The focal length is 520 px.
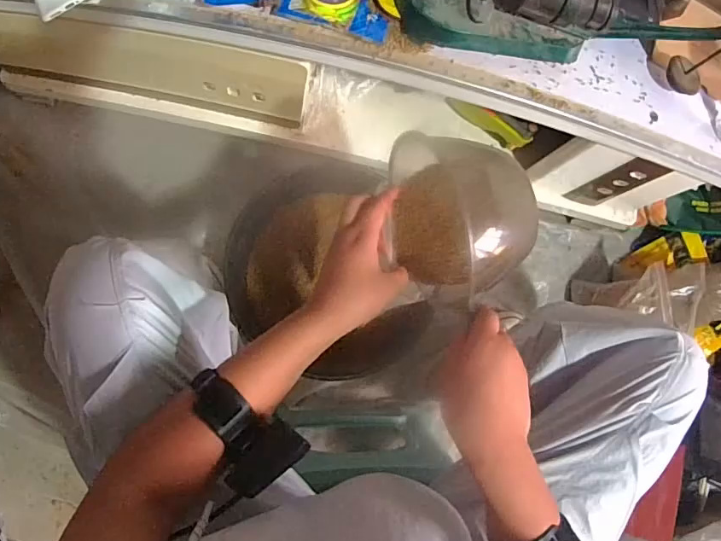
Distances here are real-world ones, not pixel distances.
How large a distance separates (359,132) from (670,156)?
49.1 cm

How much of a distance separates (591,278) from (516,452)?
2.335 ft

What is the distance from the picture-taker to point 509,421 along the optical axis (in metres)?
0.373

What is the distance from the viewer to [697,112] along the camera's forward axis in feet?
1.910

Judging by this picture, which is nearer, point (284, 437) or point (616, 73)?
point (284, 437)

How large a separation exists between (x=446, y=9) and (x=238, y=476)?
483mm

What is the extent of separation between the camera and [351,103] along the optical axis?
0.866m

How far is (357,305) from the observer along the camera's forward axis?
451mm

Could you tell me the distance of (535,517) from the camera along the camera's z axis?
0.352 meters

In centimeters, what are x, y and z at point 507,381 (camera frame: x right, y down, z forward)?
(11.2, 8.7, 38.6)

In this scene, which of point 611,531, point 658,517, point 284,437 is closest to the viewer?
point 284,437

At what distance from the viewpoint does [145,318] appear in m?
0.420

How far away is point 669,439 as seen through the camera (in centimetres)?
47.1

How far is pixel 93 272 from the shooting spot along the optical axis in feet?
1.351

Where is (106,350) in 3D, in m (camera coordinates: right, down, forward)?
(-0.210, 0.068, 0.392)

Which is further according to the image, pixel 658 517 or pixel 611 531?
pixel 658 517

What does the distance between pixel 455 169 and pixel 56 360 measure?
16.54 inches

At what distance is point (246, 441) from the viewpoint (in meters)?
0.391

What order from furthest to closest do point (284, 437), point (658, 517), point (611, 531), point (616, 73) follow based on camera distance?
point (658, 517) → point (616, 73) → point (611, 531) → point (284, 437)

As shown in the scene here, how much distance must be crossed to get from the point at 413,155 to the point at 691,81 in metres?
0.396

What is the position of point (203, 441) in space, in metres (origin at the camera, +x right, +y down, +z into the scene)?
(-0.122, 0.131, 0.374)

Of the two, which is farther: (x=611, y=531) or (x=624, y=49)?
(x=624, y=49)

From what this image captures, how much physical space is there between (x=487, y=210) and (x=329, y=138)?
40.4 cm
